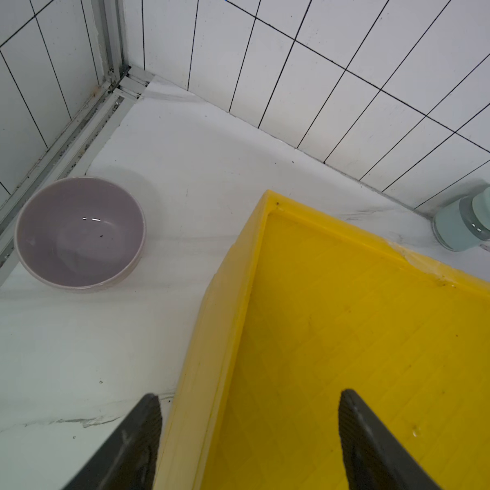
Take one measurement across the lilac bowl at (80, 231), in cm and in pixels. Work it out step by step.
Physical size ≈ 11.0 cm
Edges: (75, 288), (85, 176)
Apparent size = √((85 - 75)² + (288 - 176)²) = 112 px
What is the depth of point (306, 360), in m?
0.13
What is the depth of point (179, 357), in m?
0.31
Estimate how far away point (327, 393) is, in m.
0.12
